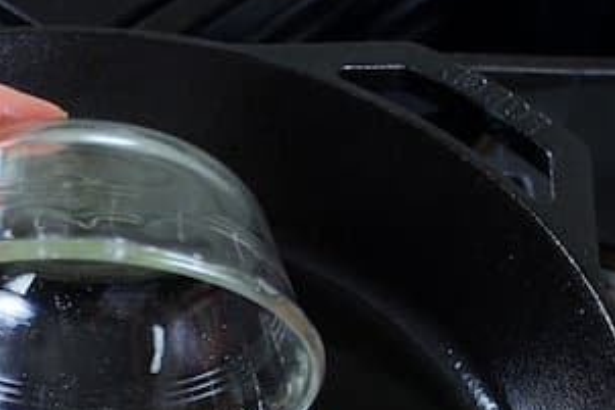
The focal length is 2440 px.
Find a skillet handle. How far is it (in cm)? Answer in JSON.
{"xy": [497, 121], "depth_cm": 68.6}
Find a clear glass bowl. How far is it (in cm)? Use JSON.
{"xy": [96, 302], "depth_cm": 65.0}
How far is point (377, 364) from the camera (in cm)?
70.8
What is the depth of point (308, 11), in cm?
79.5
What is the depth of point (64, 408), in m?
0.65
